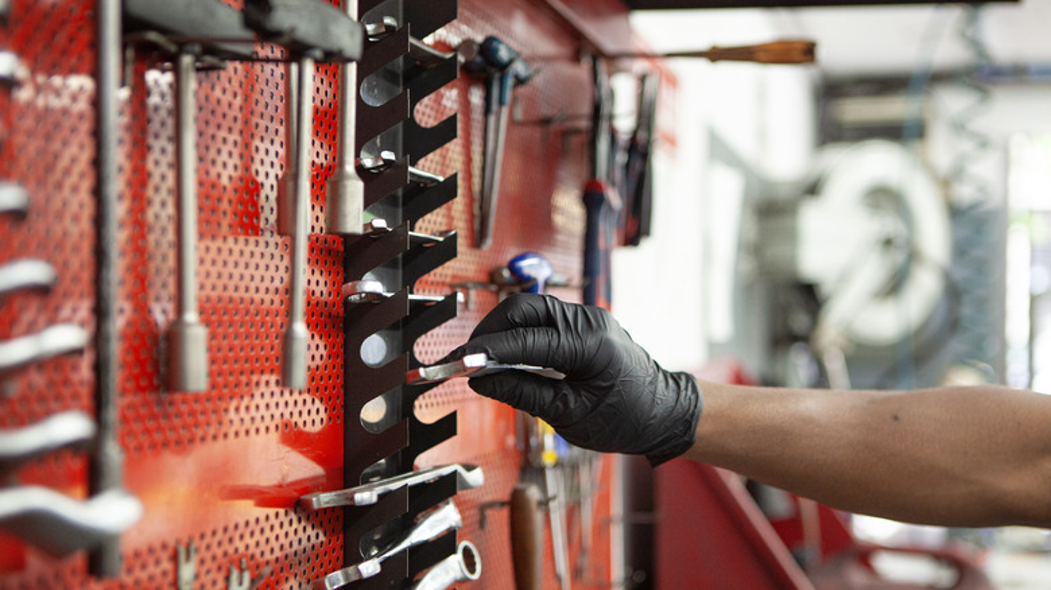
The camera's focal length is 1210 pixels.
Confirm or deny: the black nitrile glove is wider than 5 centimeters. Yes.
Compute the depth of the socket wrench at x=301, y=236 in camera coordinates. [centimetres] Tell me briefly. Close to 71.2 centimeters.
Can you tell me which is farther away, the screwdriver handle at x=757, y=53 or the black nitrile glove? Tell me briefly. The farther one is the screwdriver handle.
How much does the socket wrench at x=301, y=236 measure along its longest side in centimetres? Tell me briefly. Approximately 19.4 centimeters.
What is the longest measurement of the screwdriver handle at x=757, y=53 in centimetres? Tell me briefly. Roughly 12.8 centimeters.
how far away is the hanging tool at x=185, y=271 from the camera in this shot
[centimetres] Tell me briefly. About 67.3 centimeters.
